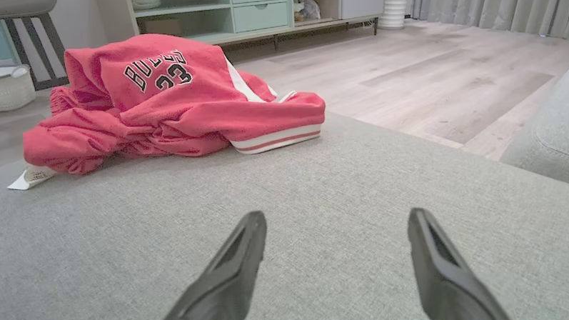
Input: How far back from the lens is the garment at (160, 103)?
A. 9 inches
B. 4 inches
C. 14 inches
D. 6 inches
Output: C
Input: How far back from the lens is the surface at (302, 83)?
A. 152 inches
B. 73 inches
Output: B
Input: How far back from the lens is the surface at (522, 34)?
A. 114 inches
B. 230 inches
Output: A
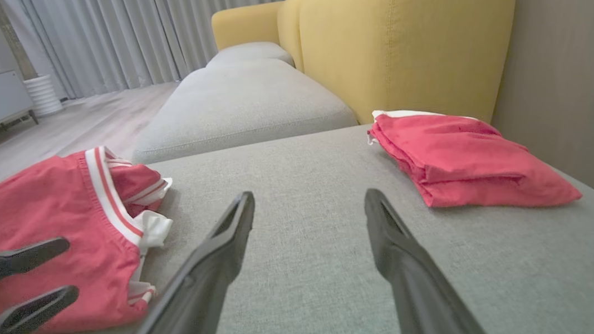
Input: How far back from the lens is the pale wooden floor at (88, 116)?
A. 57 inches
B. 96 inches
Output: B
Input: How far back from the lens is the yellow backrest at (394, 38)?
A. 11 inches
B. 22 inches
C. 6 inches
Output: B
Input: How far back from the lens is the surface at (178, 48)?
A. 51 inches
B. 82 inches
C. 31 inches
D. 131 inches
Output: D
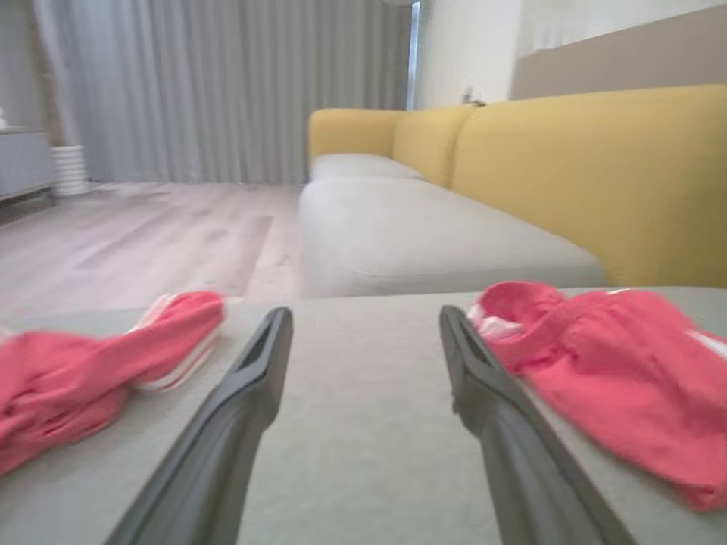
Input: How far back from the lens is the surface at (308, 228)?
A. 165 inches
B. 44 inches
C. 85 inches
Output: B
Input: How far back from the lens is the surface at (288, 194)?
A. 56 inches
B. 122 inches
Output: B
Input: How far back from the lens is the garment at (637, 378)?
A. 9 inches
B. 5 inches
C. 3 inches
D. 7 inches
Output: A
